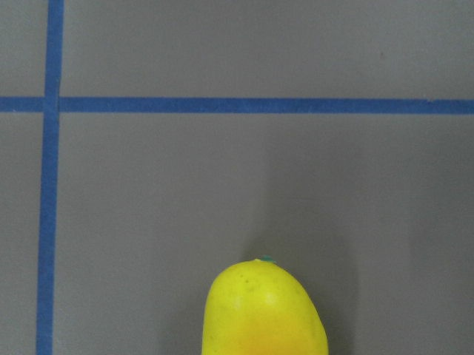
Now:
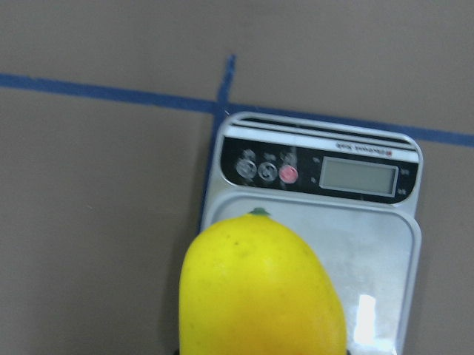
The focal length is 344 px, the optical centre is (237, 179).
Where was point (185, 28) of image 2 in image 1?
out of view
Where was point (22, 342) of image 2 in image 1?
out of view
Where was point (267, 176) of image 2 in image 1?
out of view
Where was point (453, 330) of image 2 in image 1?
out of view
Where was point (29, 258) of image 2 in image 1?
out of view
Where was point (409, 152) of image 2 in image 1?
out of view
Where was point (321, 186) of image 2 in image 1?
out of view
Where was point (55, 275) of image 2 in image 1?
out of view
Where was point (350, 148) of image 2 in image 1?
out of view
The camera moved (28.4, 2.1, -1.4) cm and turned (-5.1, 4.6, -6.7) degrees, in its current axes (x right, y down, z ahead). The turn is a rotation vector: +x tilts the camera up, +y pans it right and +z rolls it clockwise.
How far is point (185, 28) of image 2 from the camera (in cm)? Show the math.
In image 1: out of view, so can't triangulate
Estimated depth: about 24.3 cm
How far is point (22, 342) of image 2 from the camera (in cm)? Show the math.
In image 1: out of view, so can't triangulate
Estimated depth: about 24.5 cm
